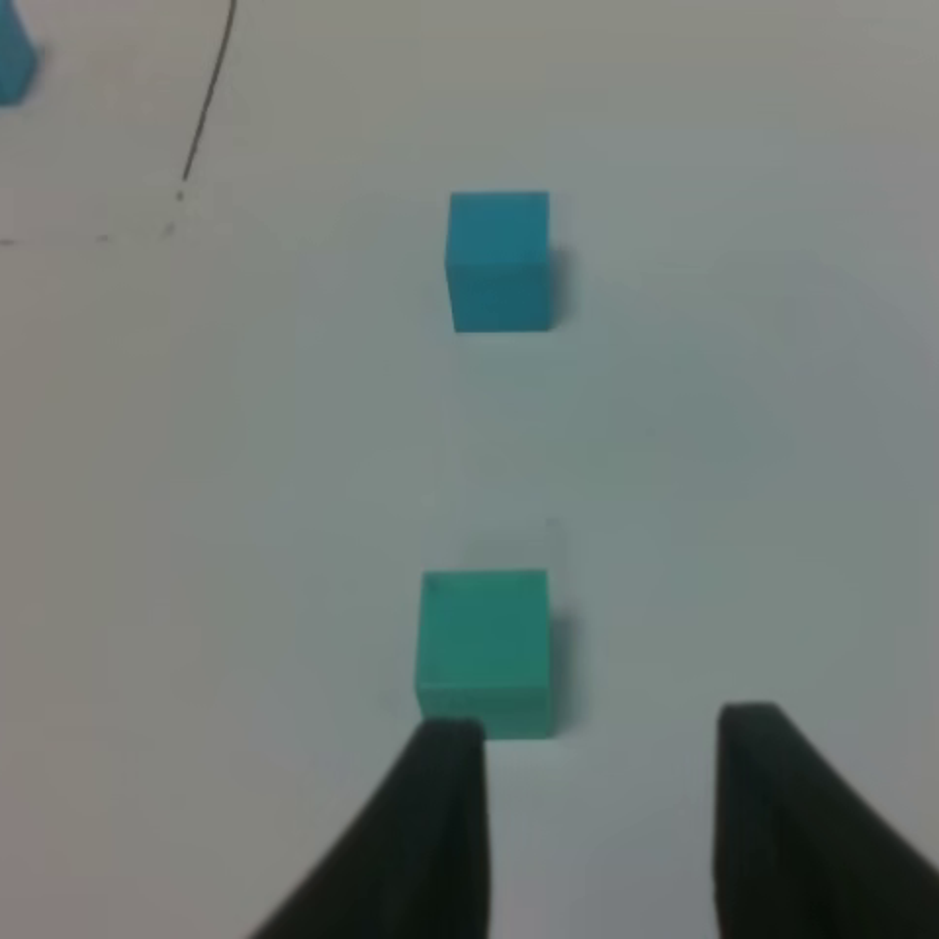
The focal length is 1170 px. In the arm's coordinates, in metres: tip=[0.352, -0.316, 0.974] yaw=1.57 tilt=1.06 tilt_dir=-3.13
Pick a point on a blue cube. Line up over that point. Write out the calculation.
Blue cube: at (497, 257)
Going straight down, the gripper lands: below the picture
Gap right in the picture ≈ -0.024 m
Gap up in the picture ≈ 0.297 m
Picture right, in the arm's axes = (cos(yaw), sin(yaw)) = (cos(1.57), sin(1.57)) = (0.001, 1.000)
Picture up, in the arm's axes = (-sin(yaw), cos(yaw)) = (-1.000, 0.001)
Move = gap right × picture right + gap up × picture up = -0.024 × (0.001, 1.000) + 0.297 × (-1.000, 0.001) = (-0.297, -0.024) m
New position = tip + move = (0.352, -0.316) + (-0.297, -0.024) = (0.055, -0.340) m
Distance to move = √((-0.297)² + (-0.024)²) = 0.298 m
Lined up to begin with (within 0.02 m)? 0.298 ≥ 0.02, so no
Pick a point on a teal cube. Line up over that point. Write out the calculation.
Teal cube: at (486, 652)
Going straight down, the gripper lands: below the picture
Gap right in the picture ≈ -0.025 m
Gap up in the picture ≈ 0.127 m
Picture right, in the arm's axes = (cos(yaw), sin(yaw)) = (cos(1.57), sin(1.57)) = (0.001, 1.000)
Picture up, in the arm's axes = (-sin(yaw), cos(yaw)) = (-1.000, 0.001)
Move = gap right × picture right + gap up × picture up = -0.025 × (0.001, 1.000) + 0.127 × (-1.000, 0.001) = (-0.127, -0.025) m
New position = tip + move = (0.352, -0.316) + (-0.127, -0.025) = (0.225, -0.341) m
Distance to move = √((-0.127)² + (-0.025)²) = 0.129 m
Lined up to begin with (within 0.02 m)? 0.129 ≥ 0.02, so no
